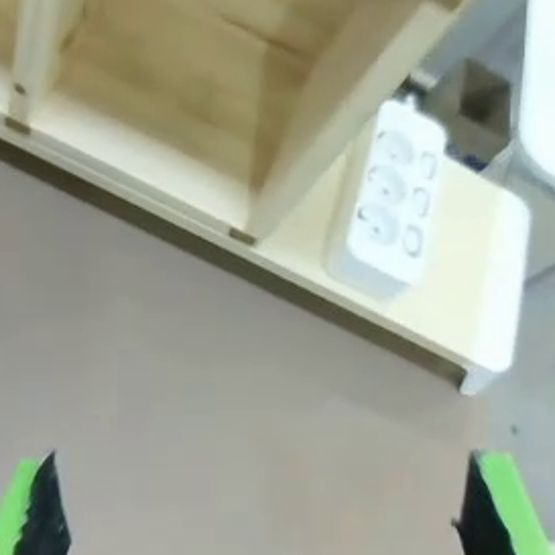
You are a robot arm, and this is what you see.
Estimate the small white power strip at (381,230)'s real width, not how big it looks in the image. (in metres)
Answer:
0.080 metres wide.
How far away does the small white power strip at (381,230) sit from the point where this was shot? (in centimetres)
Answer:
About 56.8 centimetres from the camera.
